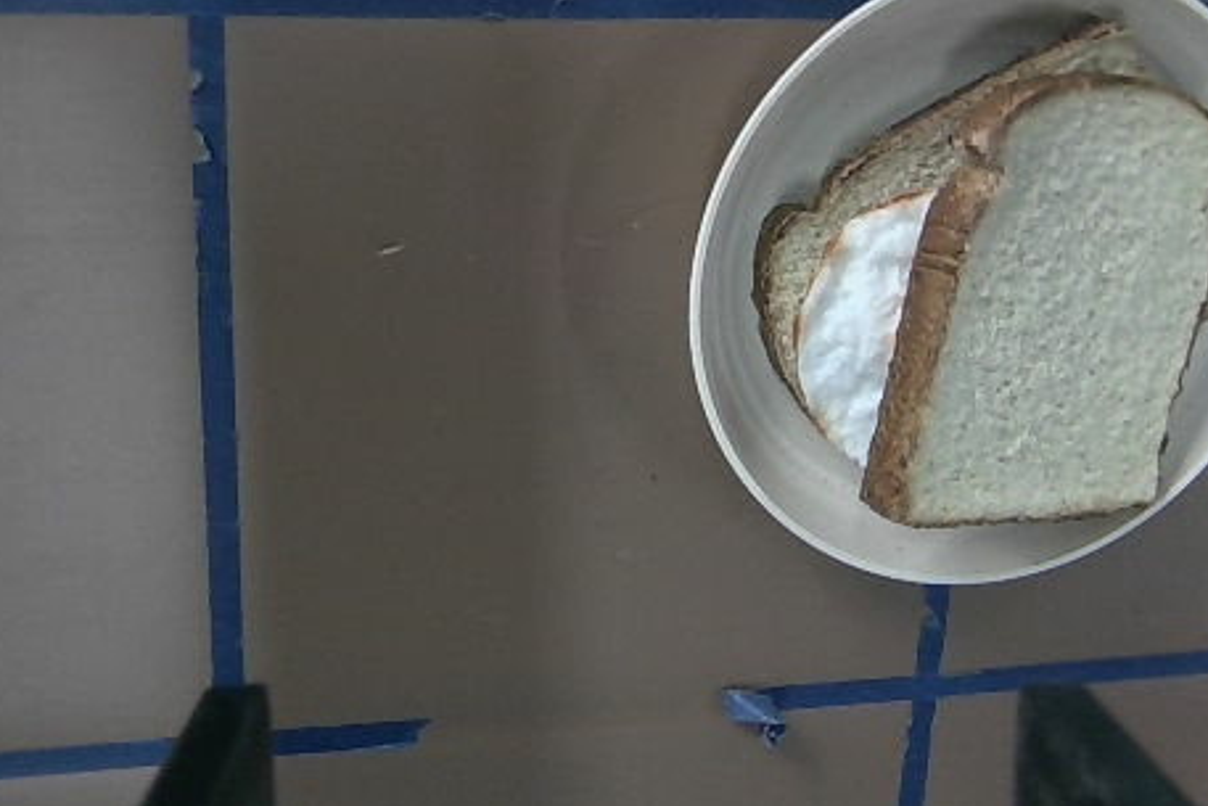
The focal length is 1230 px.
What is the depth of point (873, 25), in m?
0.35
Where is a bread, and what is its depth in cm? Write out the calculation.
Location: (1069, 244)
Edges: (1006, 518), (1107, 78)
Apparent size = sqrt((1107 - 1006)^2 + (518 - 78)^2) = 451 px
Actual size ≈ 13.3 cm
Depth = focal length * actual size / apparent size = 1230 * 13.3 / 451 = 36.3 cm
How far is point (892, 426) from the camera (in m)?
0.35
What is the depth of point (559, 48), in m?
0.36
